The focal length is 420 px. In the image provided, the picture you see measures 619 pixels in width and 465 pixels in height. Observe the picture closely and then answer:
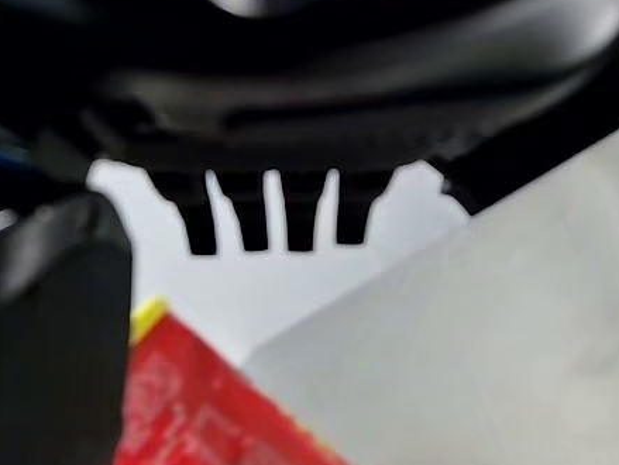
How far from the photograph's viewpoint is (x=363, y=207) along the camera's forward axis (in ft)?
0.386

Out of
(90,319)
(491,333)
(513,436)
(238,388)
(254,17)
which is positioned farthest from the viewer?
(491,333)

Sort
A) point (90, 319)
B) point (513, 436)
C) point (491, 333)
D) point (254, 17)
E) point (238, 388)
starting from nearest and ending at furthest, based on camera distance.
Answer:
point (254, 17) → point (90, 319) → point (238, 388) → point (513, 436) → point (491, 333)

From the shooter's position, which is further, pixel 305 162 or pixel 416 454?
pixel 416 454

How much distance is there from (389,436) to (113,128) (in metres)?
0.340

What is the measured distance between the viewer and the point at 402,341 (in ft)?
1.482

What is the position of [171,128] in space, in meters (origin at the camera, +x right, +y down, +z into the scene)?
(-0.020, -0.015, 0.063)

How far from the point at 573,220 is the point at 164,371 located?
1.144 ft

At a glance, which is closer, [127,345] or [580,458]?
[127,345]

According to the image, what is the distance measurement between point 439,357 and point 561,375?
13.1 cm

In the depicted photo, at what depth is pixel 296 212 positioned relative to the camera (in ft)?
0.399

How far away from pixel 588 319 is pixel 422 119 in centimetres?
25.9

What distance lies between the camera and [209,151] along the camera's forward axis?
72 millimetres

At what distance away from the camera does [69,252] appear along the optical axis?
0.061 meters

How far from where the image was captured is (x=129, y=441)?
134mm

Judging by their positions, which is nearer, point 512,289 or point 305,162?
point 305,162

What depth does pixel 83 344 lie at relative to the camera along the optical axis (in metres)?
0.068

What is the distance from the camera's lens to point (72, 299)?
2.49 inches

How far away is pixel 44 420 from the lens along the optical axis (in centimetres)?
6.3

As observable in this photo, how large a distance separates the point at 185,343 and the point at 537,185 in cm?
43.6

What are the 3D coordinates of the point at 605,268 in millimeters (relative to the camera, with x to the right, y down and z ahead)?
(191, 24, 286)

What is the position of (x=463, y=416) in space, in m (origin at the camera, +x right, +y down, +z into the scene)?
(0.103, 0.124, 0.285)
